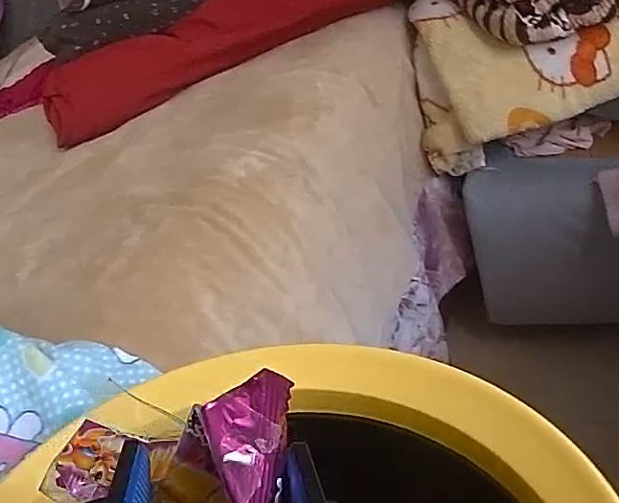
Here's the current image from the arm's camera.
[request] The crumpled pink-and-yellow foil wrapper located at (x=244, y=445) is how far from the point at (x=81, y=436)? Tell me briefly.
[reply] Roughly 2.4 in in a straight line.
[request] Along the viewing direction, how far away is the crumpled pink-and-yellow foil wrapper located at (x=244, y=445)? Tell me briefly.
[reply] The depth is 4.4 in.
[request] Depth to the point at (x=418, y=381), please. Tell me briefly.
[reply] It's 7.9 in away.
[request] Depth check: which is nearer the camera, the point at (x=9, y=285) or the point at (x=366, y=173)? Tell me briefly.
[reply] That would be the point at (x=9, y=285).
